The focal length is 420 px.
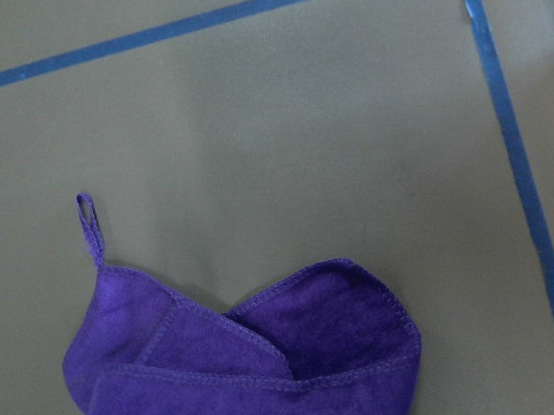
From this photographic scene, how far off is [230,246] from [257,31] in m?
0.135

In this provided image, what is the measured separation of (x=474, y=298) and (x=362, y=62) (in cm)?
15.2

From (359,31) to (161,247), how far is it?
7.09 inches

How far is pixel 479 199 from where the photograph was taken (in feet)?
0.787

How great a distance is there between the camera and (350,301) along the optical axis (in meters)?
0.241

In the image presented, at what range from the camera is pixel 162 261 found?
262 mm

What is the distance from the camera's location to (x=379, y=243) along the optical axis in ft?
0.806

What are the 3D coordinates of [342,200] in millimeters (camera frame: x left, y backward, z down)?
(-39, -250, -4)

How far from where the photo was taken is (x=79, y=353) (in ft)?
0.827

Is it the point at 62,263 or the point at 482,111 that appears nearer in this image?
the point at 482,111

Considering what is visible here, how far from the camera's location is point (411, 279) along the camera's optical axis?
242 millimetres

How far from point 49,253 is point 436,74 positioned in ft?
0.869

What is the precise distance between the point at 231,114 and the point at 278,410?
171 mm

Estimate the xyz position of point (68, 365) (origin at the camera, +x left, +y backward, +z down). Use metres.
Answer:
(0.124, -0.251, 0.094)

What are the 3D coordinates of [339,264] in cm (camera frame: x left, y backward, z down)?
(-3.6, -23.9, 3.3)

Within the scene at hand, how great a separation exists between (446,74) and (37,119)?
0.260 metres

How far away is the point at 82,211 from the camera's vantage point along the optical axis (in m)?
0.270

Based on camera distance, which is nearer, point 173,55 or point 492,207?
point 492,207

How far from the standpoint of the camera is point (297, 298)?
24.2 centimetres

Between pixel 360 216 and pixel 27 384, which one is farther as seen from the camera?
pixel 27 384

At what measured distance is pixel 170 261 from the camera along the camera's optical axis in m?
0.262
